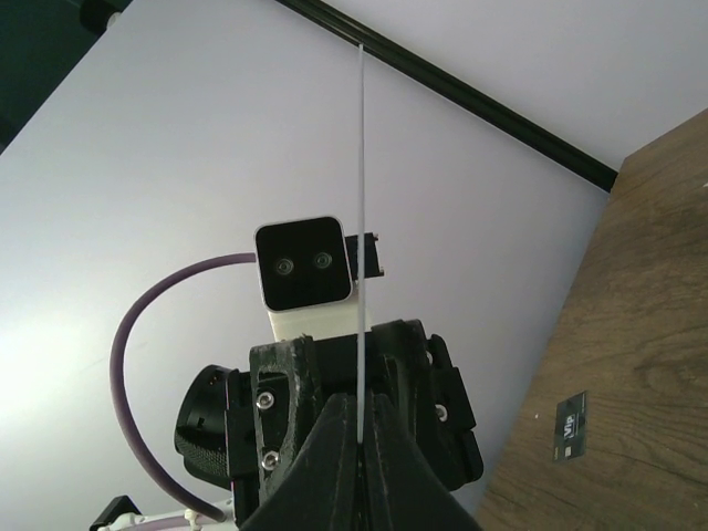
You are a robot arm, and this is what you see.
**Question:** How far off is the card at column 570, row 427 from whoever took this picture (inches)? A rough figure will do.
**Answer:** 21 in

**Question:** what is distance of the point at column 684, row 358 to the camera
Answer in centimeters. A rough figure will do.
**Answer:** 42 cm

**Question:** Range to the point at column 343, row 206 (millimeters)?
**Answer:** 769 mm

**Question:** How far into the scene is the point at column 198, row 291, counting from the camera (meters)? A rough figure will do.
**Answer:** 0.71 m

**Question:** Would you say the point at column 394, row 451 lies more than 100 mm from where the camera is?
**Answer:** no

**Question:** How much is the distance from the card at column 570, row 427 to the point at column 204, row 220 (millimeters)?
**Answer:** 628 mm

